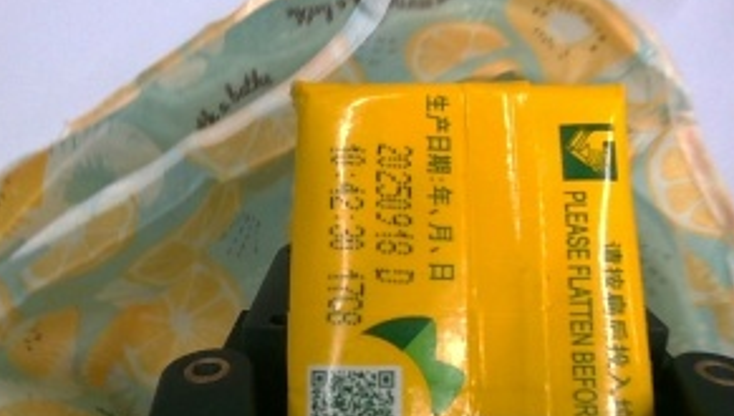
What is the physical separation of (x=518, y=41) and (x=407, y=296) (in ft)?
0.405

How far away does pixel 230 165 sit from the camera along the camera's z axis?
14.4cm

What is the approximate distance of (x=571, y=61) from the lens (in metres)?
0.187

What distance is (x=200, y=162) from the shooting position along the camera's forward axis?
145mm

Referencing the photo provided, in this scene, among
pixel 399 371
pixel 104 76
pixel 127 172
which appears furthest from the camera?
pixel 104 76

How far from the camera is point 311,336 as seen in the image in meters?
0.069

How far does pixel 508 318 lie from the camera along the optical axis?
6.9 cm

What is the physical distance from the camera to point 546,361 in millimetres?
68

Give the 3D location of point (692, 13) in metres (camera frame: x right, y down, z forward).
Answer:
(0.140, -0.083, 0.236)

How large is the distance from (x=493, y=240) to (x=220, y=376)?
0.040 meters

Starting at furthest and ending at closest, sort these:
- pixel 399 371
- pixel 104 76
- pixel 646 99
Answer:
pixel 104 76, pixel 646 99, pixel 399 371

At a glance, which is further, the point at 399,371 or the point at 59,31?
the point at 59,31

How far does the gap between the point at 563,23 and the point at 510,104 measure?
0.395 ft

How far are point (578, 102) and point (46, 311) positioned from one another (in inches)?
6.18

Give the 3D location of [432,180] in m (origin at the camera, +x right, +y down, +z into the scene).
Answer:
(0.009, -0.004, 0.074)

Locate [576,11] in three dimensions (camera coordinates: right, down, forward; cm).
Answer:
(6.6, -6.2, 17.5)

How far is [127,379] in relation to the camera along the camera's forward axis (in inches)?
7.56

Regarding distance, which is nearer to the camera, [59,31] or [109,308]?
[109,308]

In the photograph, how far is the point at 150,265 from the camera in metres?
0.162

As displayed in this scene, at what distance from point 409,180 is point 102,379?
164mm

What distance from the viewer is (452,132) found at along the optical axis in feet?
0.251

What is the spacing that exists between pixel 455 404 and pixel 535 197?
29 millimetres

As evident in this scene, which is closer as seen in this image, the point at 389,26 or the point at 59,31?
the point at 389,26
